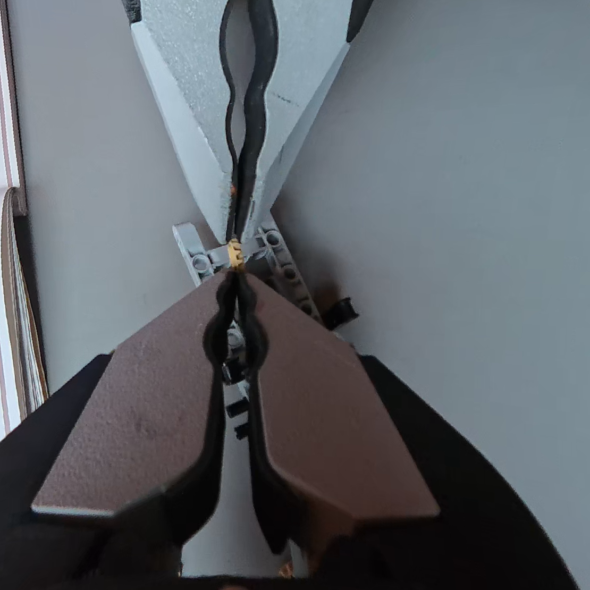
Tell me the distance from the viewpoint to point (67, 102).
=> 204 millimeters.
Does point (541, 351) or point (424, 522) sit farther from the camera?
=> Point (541, 351).
For this image, determine the depth of point (142, 200).
=> 191 millimeters.
